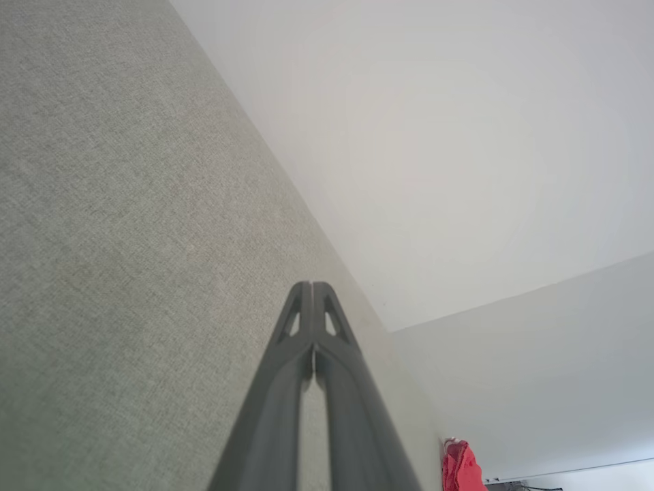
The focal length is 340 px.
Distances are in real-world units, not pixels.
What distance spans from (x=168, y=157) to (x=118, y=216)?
69 mm

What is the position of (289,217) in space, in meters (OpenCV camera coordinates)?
(-0.040, -0.031, 0.362)

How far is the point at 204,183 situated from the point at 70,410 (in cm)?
16.8

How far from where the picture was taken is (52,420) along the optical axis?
0.417 ft

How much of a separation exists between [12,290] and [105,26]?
8.22 inches

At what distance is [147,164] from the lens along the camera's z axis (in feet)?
0.70

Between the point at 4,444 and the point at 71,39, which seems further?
the point at 71,39

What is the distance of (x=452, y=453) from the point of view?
56.8cm

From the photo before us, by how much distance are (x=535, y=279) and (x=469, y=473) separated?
404 mm

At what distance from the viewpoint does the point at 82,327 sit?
0.480ft

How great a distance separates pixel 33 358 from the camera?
0.13 meters

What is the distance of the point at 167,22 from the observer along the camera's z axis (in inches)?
12.29

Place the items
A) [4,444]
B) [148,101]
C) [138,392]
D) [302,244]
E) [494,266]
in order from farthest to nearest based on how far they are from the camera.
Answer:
[494,266], [302,244], [148,101], [138,392], [4,444]

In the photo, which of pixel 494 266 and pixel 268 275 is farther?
pixel 494 266

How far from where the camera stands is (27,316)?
0.427ft

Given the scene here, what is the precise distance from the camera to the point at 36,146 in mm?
154

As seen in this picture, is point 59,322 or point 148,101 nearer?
point 59,322

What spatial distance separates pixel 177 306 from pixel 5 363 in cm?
8.0

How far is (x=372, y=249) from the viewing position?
747mm

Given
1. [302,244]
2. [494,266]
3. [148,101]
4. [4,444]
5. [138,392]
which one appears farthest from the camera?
[494,266]

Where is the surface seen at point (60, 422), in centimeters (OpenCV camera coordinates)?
(-10.7, 7.1, 12.9)

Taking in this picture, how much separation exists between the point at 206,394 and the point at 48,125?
167 mm

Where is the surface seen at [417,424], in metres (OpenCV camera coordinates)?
(0.131, 0.259, 0.490)
